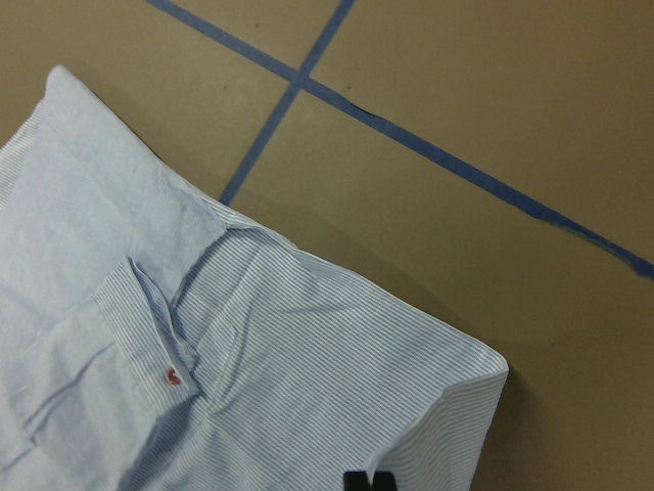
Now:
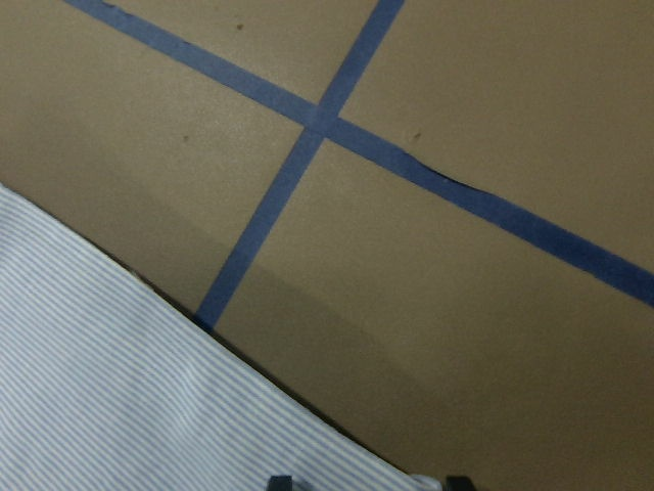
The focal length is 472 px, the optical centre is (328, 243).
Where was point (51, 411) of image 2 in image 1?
[147, 235]
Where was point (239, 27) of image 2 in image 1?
[257, 25]
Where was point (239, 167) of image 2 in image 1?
[254, 104]
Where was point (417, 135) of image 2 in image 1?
[349, 87]
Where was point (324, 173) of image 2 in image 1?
[299, 107]
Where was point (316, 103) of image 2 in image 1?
[297, 69]
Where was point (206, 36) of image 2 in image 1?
[238, 29]
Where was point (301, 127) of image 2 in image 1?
[289, 82]
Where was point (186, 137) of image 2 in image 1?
[225, 88]
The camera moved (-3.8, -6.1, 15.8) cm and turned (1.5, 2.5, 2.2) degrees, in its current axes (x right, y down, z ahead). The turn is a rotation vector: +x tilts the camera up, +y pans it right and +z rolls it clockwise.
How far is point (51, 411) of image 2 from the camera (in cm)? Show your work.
Match in image 1: (147, 235)
Lens distortion: small
With the camera's turn undone = (147, 235) rotated by (-1.5, -2.5, -2.2) degrees = (123, 255)
Parallax in y = 255 - 411 = -156 px
Pixels from centre = 255 - 243 = 12 px
Depth = (focal length * move down - pixels from centre * move ahead) / parallax = (472 * (-6.1) - 12 * 15.8) / (-156) = (-2879.2 - 189.6) / (-156) = -3068.8 / (-156) = 19.7 cm
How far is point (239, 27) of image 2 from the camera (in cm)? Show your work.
Match in image 1: (257, 25)
Lens distortion: small
With the camera's turn undone = (257, 25) rotated by (-1.5, -2.5, -2.2) degrees = (229, 41)
Parallax in y = 41 - 27 = 14 px
Pixels from centre = 41 - 243 = -202 px
Depth = (focal length * move down - pixels from centre * move ahead) / parallax = (472 * (-6.1) - (-202) * 15.8) / 14 = (-2879.2 - (-3191.6)) / 14 = 312.4 / 14 = 22.3 cm
